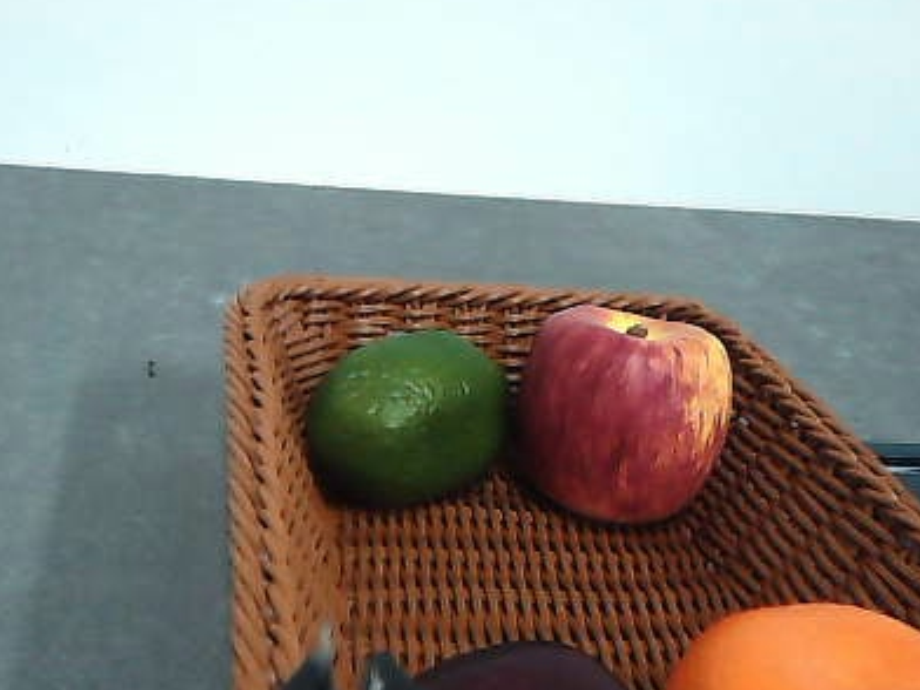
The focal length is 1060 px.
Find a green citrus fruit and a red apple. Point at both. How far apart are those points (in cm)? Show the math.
Green citrus fruit: at (409, 411), depth: about 34.3 cm
Red apple: at (623, 404), depth: about 34.0 cm
Gap across the image: about 6.8 cm
Depth gap = 34.3 - 34.0 = 0.3 cm
Distance = sqrt(gap across the image^2 + depth gap^2) = sqrt(6.8^2 + 0.3^2) = 6.8 cm
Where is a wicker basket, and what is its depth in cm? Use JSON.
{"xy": [801, 515], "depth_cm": 33.7}
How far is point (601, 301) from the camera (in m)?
0.423
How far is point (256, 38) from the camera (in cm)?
66.9
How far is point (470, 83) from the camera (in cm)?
69.6
